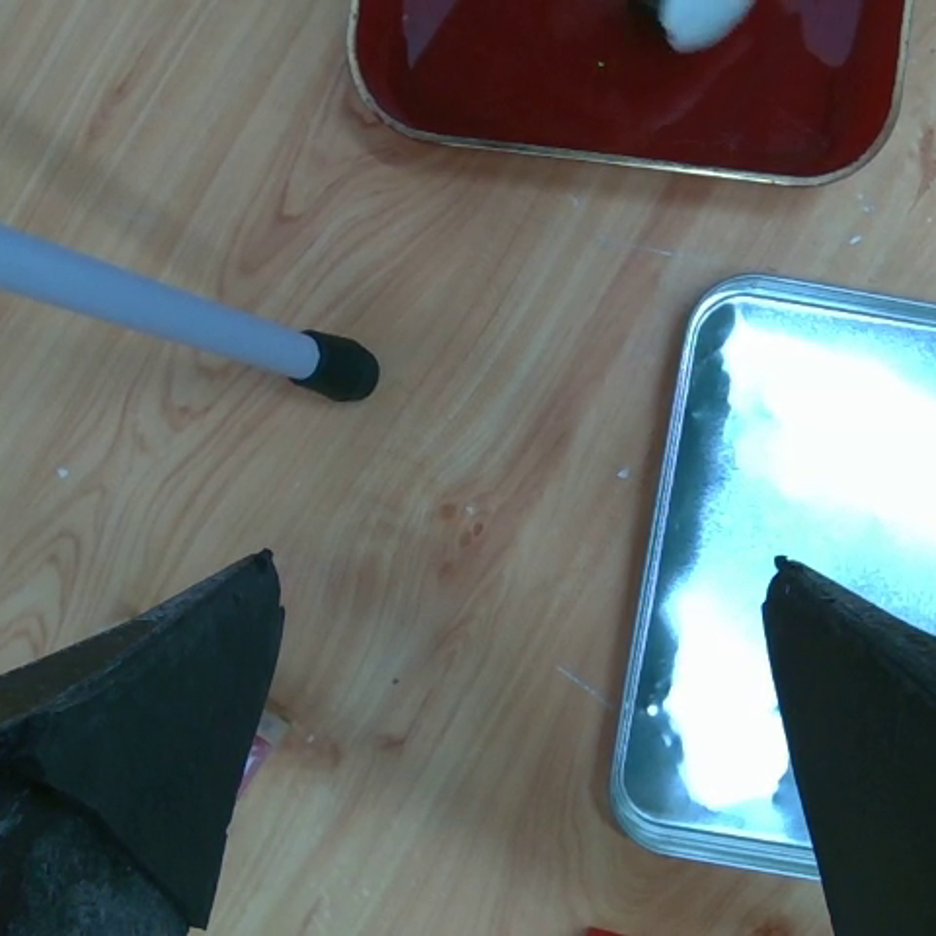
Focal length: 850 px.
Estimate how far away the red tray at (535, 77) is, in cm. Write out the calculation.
True span ≈ 16.3 cm
Edge pixels: (361, 92), (897, 92)
Span in the image = 897 - 361 = 536 px
Distance = focal length · true span / span in the image = 850 · 16.3 / 536 = 25.8 cm
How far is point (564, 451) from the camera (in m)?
0.275
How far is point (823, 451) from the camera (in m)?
0.273
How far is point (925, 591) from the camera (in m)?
0.274
